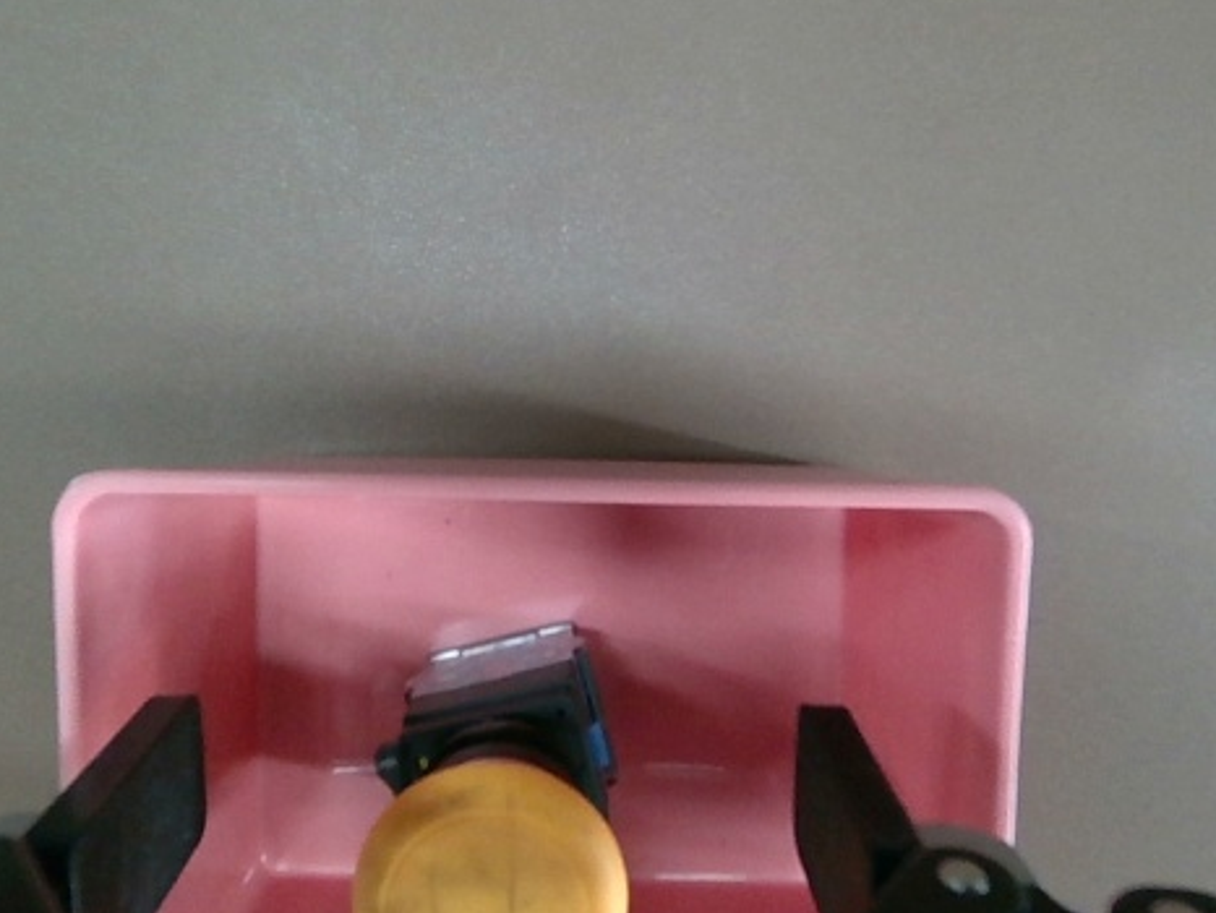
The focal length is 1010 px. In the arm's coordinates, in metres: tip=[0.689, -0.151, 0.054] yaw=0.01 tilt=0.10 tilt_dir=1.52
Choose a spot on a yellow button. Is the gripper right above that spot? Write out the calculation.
Yellow button: pixel (494, 880)
Where the gripper would land: (508, 728)
Gap right in the picture: about 0.000 m
Gap up in the picture: about -0.011 m
Picture right, in the arm's axes = (cos(yaw), sin(yaw)) = (cos(0.01), sin(0.01)) = (1.000, 0.010)
Picture up, in the arm's axes = (-sin(yaw), cos(yaw)) = (-0.010, 1.000)
Move = gap right * picture right + gap up * picture up = 0.000 * (1.000, 0.010) + (-0.011) * (-0.010, 1.000) = (0.000, -0.011) m
Goal = tip + move = (0.689, -0.151) + (0.000, -0.011) = (0.689, -0.162) m
Distance to move = sqrt(0.000^2 + (-0.011)^2) = 0.011 m
Lined up (within 0.02 m)? 0.011 < 0.02, so yes
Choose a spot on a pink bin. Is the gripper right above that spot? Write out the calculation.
Pink bin: pixel (520, 494)
Where the gripper would land: (508, 728)
Gap right in the picture: about 0.003 m
Gap up in the picture: about 0.040 m
Picture right, in the arm's axes = (cos(yaw), sin(yaw)) = (cos(0.01), sin(0.01)) = (1.000, 0.010)
Picture up, in the arm's axes = (-sin(yaw), cos(yaw)) = (-0.010, 1.000)
Move = gap right * picture right + gap up * picture up = 0.003 * (1.000, 0.010) + 0.040 * (-0.010, 1.000) = (0.003, 0.040) m
Goal = tip + move = (0.689, -0.151) + (0.003, 0.040) = (0.692, -0.111) m
Distance to move = sqrt(0.003^2 + 0.040^2) = 0.040 m
Lined up (within 0.02 m)? 0.040 >= 0.02, so no
